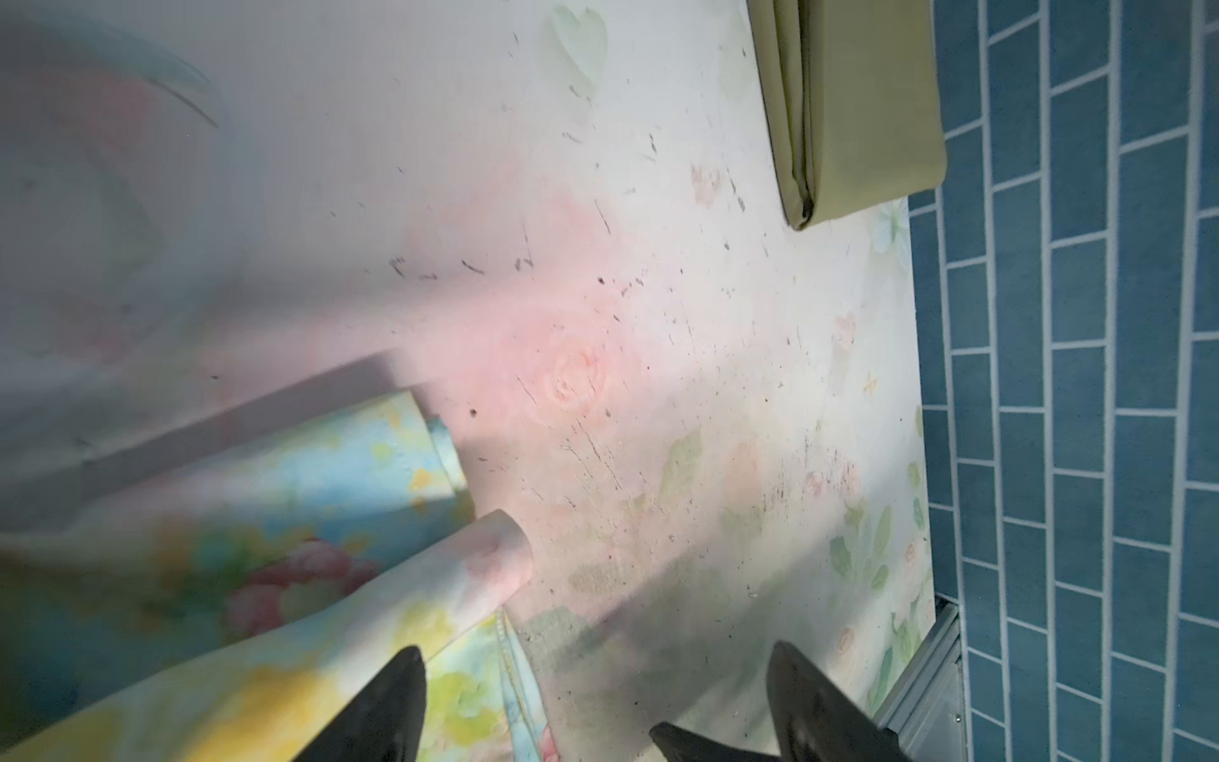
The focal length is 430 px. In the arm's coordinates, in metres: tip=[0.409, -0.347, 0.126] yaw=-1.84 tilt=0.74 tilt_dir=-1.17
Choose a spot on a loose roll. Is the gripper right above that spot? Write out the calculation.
Loose roll: pixel (488, 561)
Spot straight below the gripper: (471, 557)
Offset right in the image ≈ 0.006 m
Offset up in the image ≈ -0.003 m
Image right, in the arm's axes = (cos(yaw), sin(yaw)) = (cos(-1.84), sin(-1.84)) = (-0.266, -0.964)
Image up, in the arm's axes = (-sin(yaw), cos(yaw)) = (0.964, -0.266)
Move = offset right · image right + offset up · image up = 0.006 · (-0.266, -0.964) + (-0.003) · (0.964, -0.266) = (-0.004, -0.005) m
Goal = tip + move = (0.409, -0.347) + (-0.004, -0.005) = (0.405, -0.352) m
Length of the move = √((-0.004)² + (-0.005)²) = 0.006 m
Lined up (within 0.02 m)? 0.006 < 0.02, so yes
